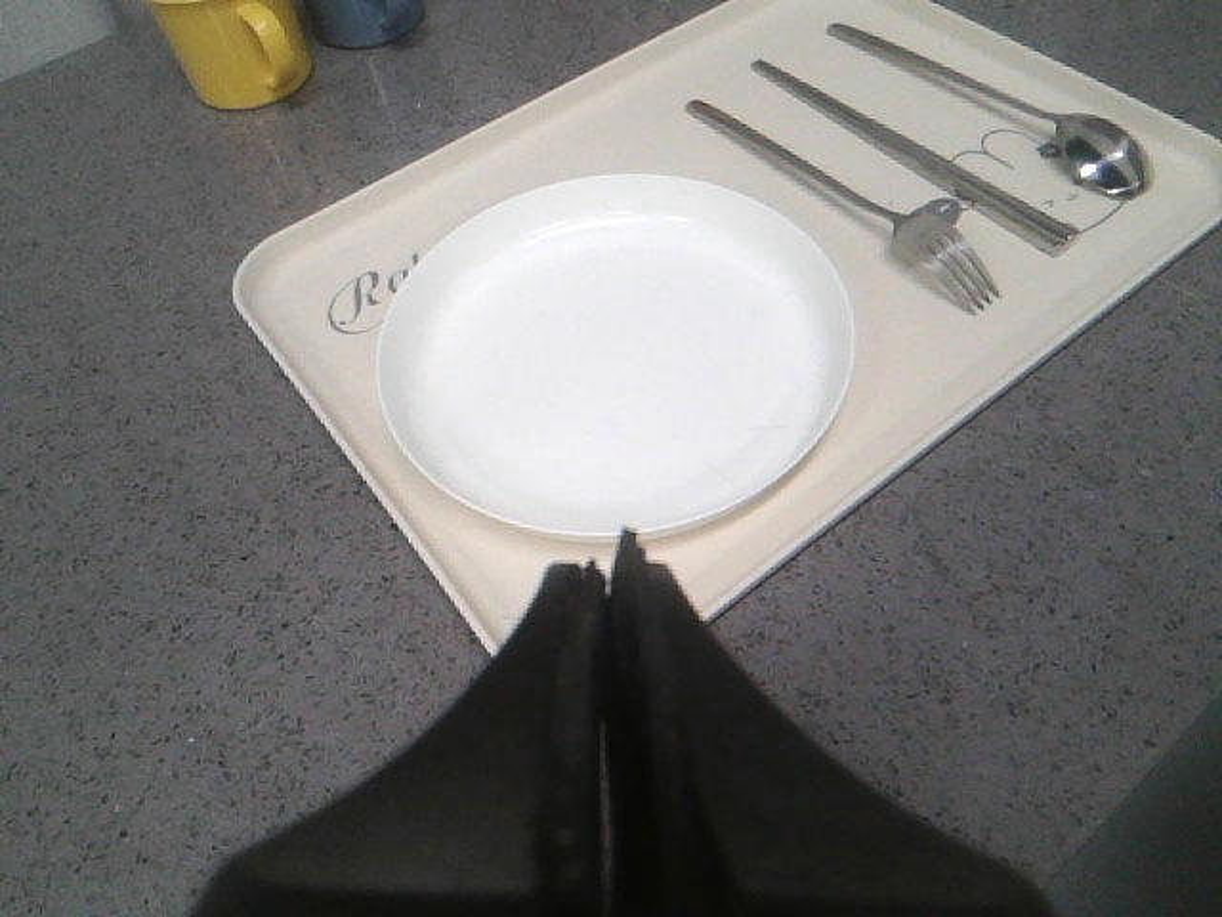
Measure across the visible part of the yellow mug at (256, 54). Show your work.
Real size ~ 6.8 cm
Opposite edges: (176, 54), (310, 54)
Size in pixels = 310 - 176 = 134 px
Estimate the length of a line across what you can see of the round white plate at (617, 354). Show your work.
Real size ~ 18.3 cm
Opposite edges: (379, 379), (852, 331)
Size in pixels = sqrt((852 - 379)**2 + (379 - 331)**2) = 475 px
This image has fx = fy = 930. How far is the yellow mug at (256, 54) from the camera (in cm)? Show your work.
Distance = focal length * real size / size in pixels = 930 * 6.8 / 134 = 47.2 cm
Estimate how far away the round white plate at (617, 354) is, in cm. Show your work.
Distance = focal length * real size / size in pixels = 930 * 18.3 / 475 = 35.8 cm
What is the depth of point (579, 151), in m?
0.467
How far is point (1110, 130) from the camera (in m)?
0.418
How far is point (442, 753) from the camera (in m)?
0.074
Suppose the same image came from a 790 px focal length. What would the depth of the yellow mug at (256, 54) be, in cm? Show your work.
Distance = focal length * real size / size in pixels = 790 * 6.8 / 134 = 40.1 cm
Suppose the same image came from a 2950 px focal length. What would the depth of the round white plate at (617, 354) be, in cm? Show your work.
Distance = focal length * real size / size in pixels = 2950 * 18.3 / 475 = 113.7 cm
